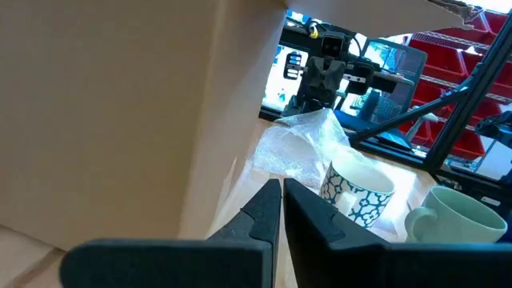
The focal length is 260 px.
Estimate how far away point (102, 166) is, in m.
0.186
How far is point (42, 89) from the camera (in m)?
0.171
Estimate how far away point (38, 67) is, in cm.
16.5
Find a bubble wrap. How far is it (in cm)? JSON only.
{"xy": [298, 155], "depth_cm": 52.5}
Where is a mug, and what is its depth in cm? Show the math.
Pixel: (358, 188)
Edge pixels: (327, 171), (384, 207)
Size in pixels = √((384 - 327)² + (207 - 171)²) = 67 px
True size ≈ 7.8 cm
Distance from the camera = focal length · true size / size in pixels = 260 · 7.8 / 67 = 30.3 cm
